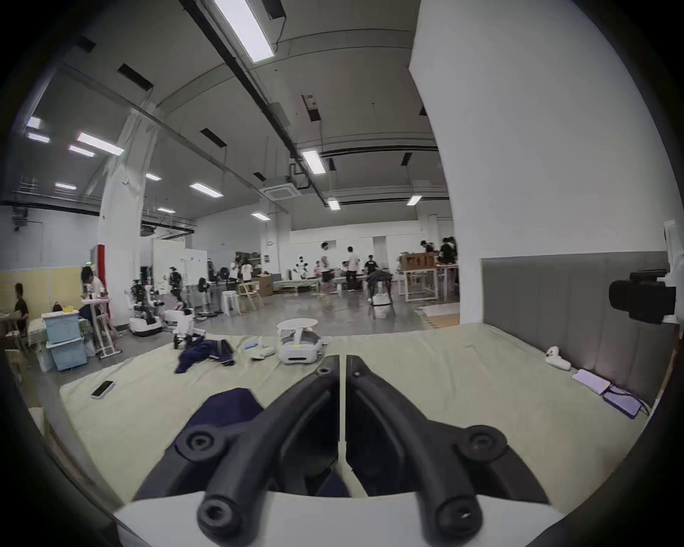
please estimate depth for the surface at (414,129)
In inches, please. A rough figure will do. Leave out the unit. 201
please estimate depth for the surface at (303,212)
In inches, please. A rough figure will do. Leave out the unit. 318
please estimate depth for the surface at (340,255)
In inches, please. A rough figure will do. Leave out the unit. 302
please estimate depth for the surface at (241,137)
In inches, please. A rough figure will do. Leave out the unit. 192
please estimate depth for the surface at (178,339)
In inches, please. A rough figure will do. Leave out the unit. 35
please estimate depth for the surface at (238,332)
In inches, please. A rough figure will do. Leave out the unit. 111
